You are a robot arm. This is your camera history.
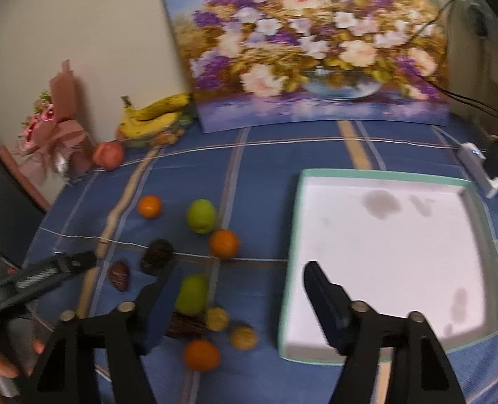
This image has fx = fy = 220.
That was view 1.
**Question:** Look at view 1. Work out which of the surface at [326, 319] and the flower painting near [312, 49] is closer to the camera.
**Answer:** The surface at [326, 319].

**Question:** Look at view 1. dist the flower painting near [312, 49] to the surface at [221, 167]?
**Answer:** Around 285 mm.

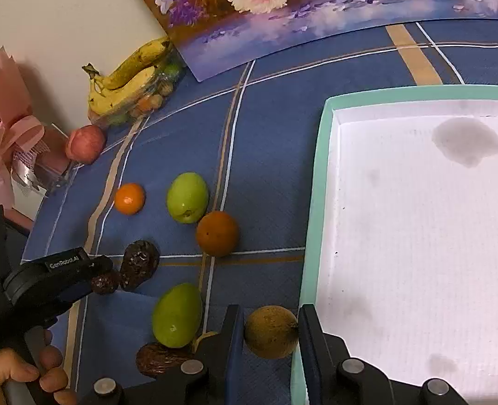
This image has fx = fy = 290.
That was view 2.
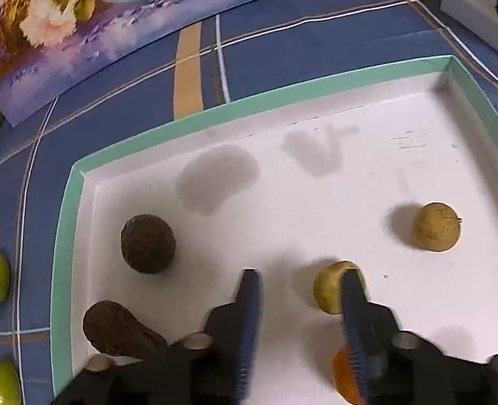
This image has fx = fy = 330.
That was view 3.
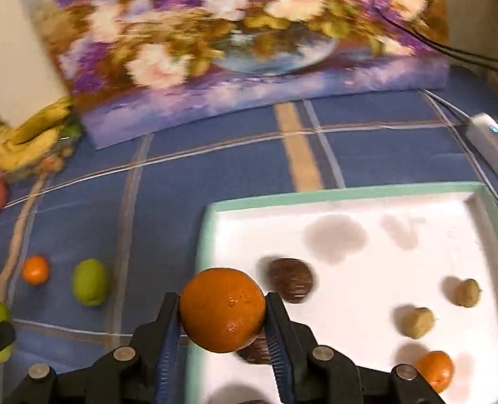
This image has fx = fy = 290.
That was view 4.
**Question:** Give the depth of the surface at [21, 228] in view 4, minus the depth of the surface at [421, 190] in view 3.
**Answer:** 180 mm.

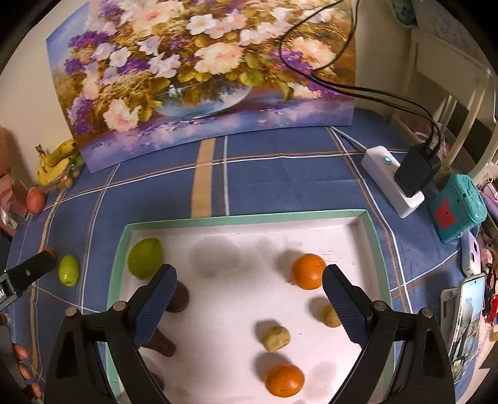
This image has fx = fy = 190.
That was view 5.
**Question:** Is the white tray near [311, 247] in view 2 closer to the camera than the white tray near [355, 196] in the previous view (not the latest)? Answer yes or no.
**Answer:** Yes.

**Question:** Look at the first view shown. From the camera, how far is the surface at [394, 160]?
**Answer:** Around 290 mm.

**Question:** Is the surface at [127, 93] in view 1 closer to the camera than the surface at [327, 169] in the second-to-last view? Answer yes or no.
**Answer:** No.

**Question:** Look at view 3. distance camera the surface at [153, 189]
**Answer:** Around 234 mm.

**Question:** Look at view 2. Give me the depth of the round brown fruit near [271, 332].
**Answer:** Around 112 mm.

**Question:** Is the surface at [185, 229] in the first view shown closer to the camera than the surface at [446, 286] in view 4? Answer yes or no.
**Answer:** No.

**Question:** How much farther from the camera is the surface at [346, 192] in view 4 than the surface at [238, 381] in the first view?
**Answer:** 88 mm.

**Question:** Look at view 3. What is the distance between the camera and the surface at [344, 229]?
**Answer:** Around 177 mm.

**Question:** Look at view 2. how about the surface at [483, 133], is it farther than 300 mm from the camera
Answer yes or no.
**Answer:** No.

